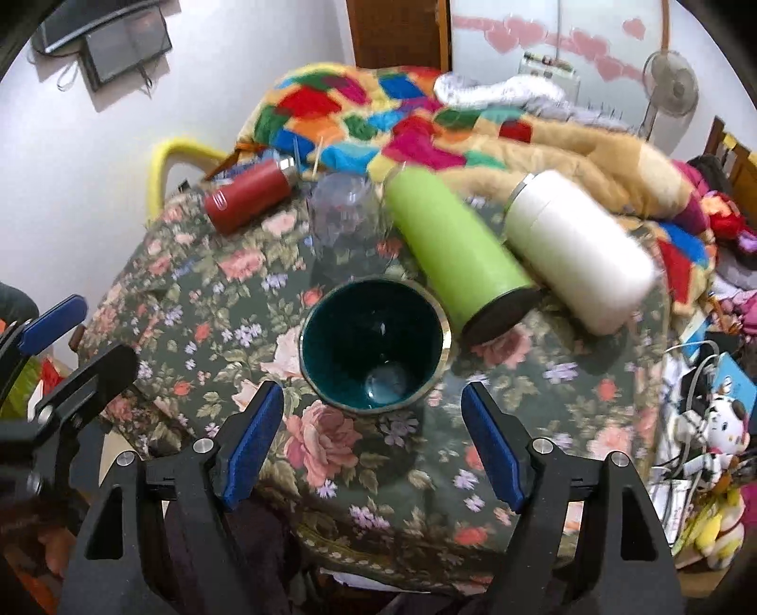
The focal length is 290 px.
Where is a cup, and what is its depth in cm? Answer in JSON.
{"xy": [374, 345], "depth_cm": 18.9}
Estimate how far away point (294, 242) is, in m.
0.308
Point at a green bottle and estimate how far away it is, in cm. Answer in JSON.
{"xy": [454, 255], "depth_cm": 19.7}
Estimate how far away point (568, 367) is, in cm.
19.3
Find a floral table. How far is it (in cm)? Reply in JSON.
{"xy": [198, 331], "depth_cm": 26.6}
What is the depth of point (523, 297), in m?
0.178
